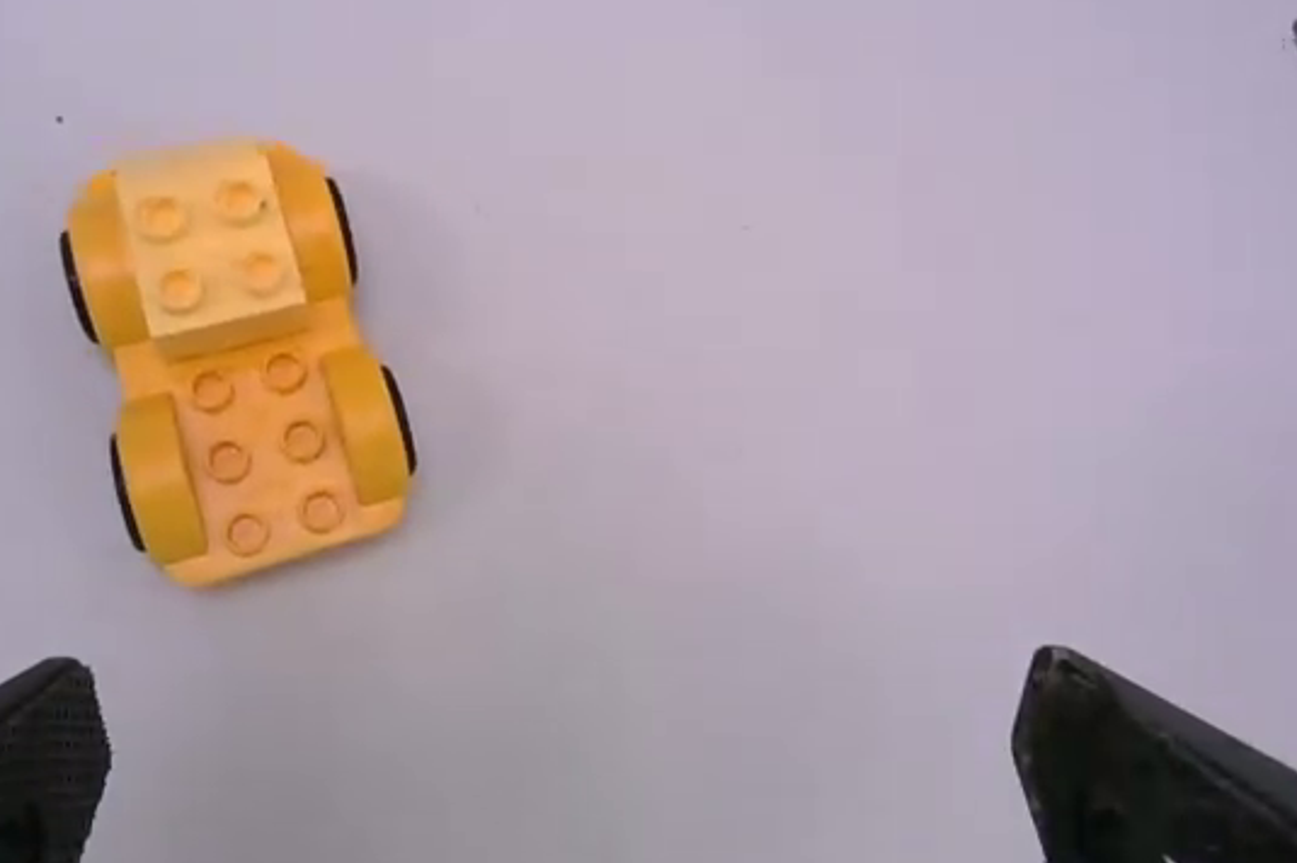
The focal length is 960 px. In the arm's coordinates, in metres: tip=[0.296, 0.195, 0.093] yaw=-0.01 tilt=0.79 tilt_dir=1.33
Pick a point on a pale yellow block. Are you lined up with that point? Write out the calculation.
Pale yellow block: pixel (216, 265)
Going straight down, the gripper lands at: (428, 688)
Gap right in the picture ~ -0.050 m
Gap up in the picture ~ 0.082 m
Picture right, in the arm's axes = (cos(yaw), sin(yaw)) = (cos(-0.01), sin(-0.01)) = (1.000, -0.010)
Picture up, in the arm's axes = (-sin(yaw), cos(yaw)) = (0.010, 1.000)
Move = gap right * picture right + gap up * picture up = -0.050 * (1.000, -0.010) + 0.082 * (0.010, 1.000) = (-0.049, 0.083) m
Target = tip + move = (0.296, 0.195) + (-0.049, 0.083) = (0.247, 0.278) m
Distance to move = sqrt((-0.049)**2 + 0.083**2) = 0.096 m
Lined up (within 0.02 m)? 0.096 >= 0.02, so no
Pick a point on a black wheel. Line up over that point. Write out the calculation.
Black wheel: pixel (66, 250)
Going straight down, the gripper lands at: (428, 688)
Gap right in the picture ~ -0.082 m
Gap up in the picture ~ 0.087 m
Picture right, in the arm's axes = (cos(yaw), sin(yaw)) = (cos(-0.01), sin(-0.01)) = (1.000, -0.010)
Picture up, in the arm's axes = (-sin(yaw), cos(yaw)) = (0.010, 1.000)
Move = gap right * picture right + gap up * picture up = -0.082 * (1.000, -0.010) + 0.087 * (0.010, 1.000) = (-0.081, 0.088) m
Target = tip + move = (0.296, 0.195) + (-0.081, 0.088) = (0.215, 0.283) m
Distance to move = sqrt((-0.081)**2 + 0.088**2) = 0.120 m
Lined up before moving (within 0.02 m)? 0.120 >= 0.02, so no
